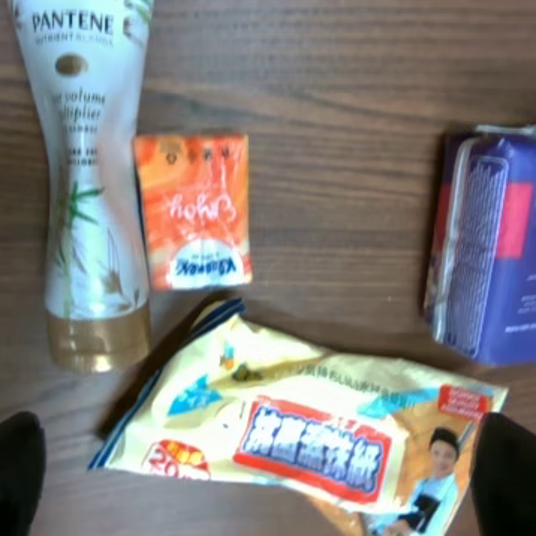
quick one: wrist camera frame, up or down for the fingers to point at the Pantene bottle at x=87, y=193
=> up
Is the gripper more to the left than the orange sachet at x=196, y=210 is?
=> no
Estimate the left/right move needed to align the gripper with the snack bag at x=309, y=424. (in centimetres)
=> right: 3.4 cm
Is the tool tip left of the Pantene bottle at x=87, y=193?
=> no
Along the gripper's forward direction, how far do the fingertips have left to the orange sachet at x=196, y=210? (in centimetres)
=> 14.3 cm
